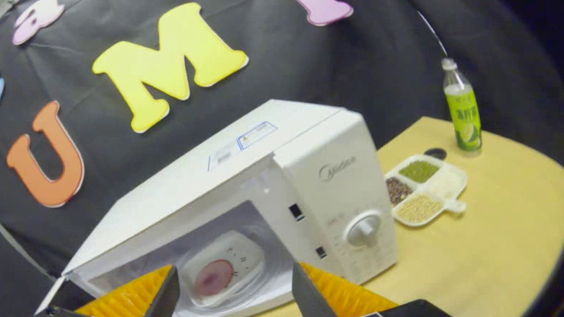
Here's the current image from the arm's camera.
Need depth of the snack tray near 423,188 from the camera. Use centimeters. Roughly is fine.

Roughly 37 centimeters.

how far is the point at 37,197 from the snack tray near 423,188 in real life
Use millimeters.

Somewhere around 1067 millimeters.

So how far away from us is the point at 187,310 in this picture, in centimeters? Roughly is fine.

About 29 centimeters from the camera.

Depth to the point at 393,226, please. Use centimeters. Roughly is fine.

Roughly 24 centimeters.

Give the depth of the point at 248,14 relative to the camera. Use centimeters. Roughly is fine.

Maybe 52 centimeters.

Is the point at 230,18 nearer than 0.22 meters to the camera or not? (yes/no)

No

